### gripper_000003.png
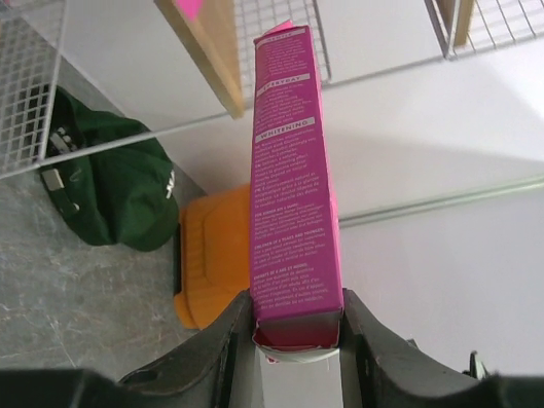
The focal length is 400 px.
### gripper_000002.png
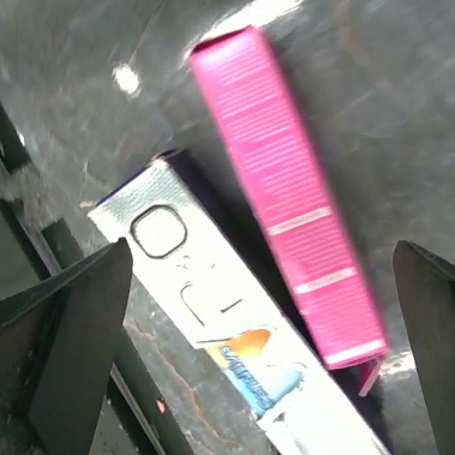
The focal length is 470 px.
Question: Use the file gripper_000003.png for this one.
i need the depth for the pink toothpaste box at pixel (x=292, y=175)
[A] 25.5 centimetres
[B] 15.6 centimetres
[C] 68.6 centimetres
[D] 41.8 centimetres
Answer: B

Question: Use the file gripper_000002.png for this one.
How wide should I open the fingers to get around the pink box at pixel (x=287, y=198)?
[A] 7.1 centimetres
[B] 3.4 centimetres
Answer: B

